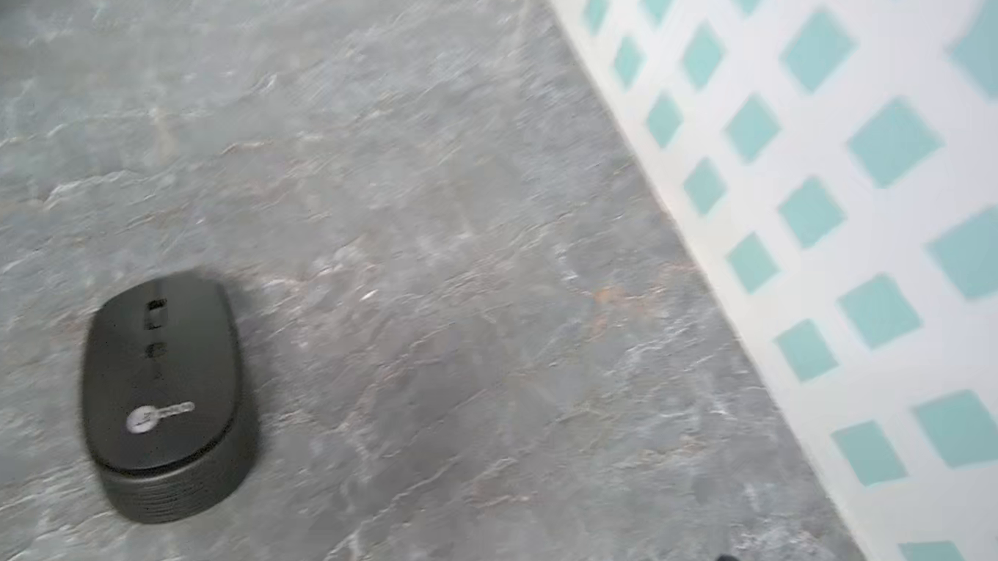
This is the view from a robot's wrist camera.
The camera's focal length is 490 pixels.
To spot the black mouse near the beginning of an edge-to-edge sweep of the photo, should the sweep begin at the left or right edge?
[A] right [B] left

[B]

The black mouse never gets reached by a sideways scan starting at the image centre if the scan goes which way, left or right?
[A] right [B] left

[A]

